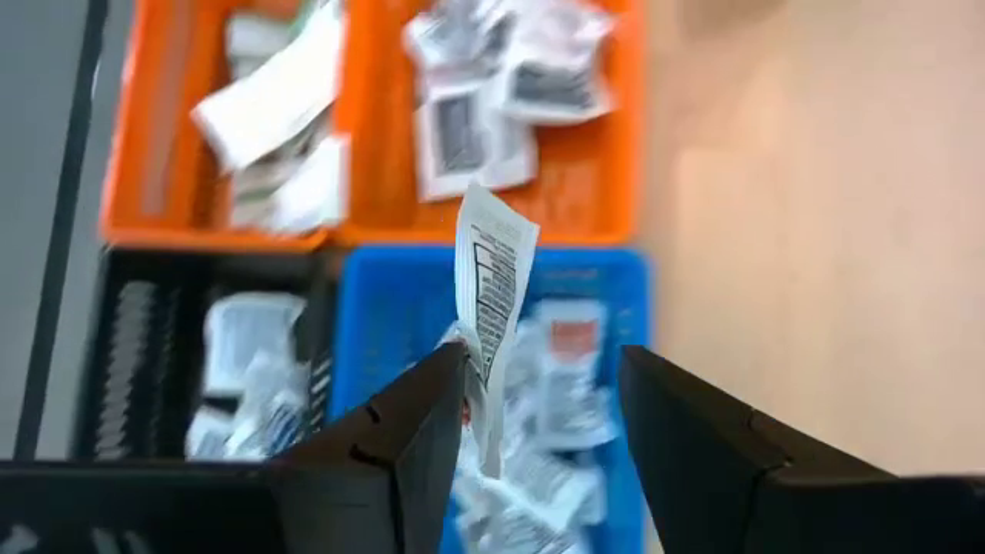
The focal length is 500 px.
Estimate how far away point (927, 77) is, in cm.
20.7
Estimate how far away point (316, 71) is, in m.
0.24
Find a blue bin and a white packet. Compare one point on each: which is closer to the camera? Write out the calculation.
Blue bin: at (397, 282), depth ≈ 20.8 cm
White packet: at (257, 113), depth ≈ 24.7 cm
Comparison: 20.8 < 24.7
Answer: blue bin
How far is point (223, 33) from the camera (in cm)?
26.4
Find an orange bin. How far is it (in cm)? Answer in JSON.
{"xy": [576, 200], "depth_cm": 22.9}
